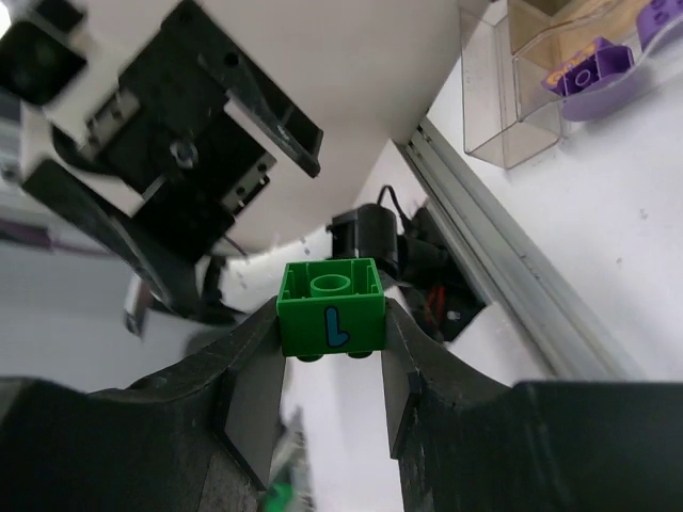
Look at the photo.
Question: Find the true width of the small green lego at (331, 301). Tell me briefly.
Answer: Somewhere near 3.2 centimeters.

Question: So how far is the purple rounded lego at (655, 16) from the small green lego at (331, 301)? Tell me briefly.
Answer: Around 38.2 centimeters.

